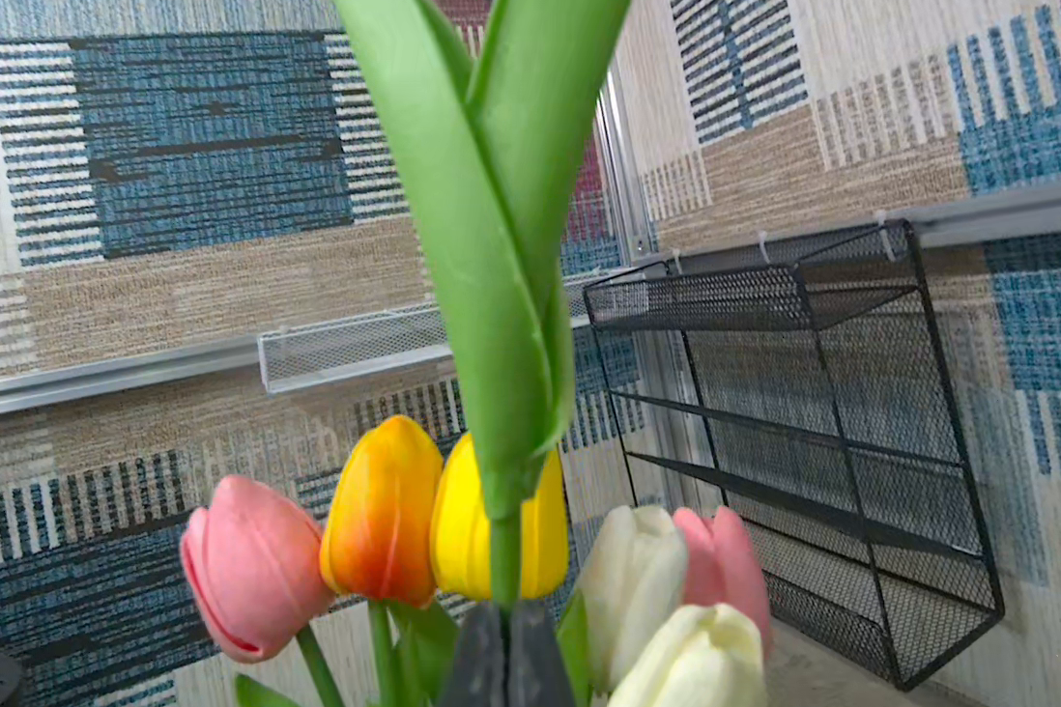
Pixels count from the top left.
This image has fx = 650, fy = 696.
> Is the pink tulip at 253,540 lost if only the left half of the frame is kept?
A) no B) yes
A
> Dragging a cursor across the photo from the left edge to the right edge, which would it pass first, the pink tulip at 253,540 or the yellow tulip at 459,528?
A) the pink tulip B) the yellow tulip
A
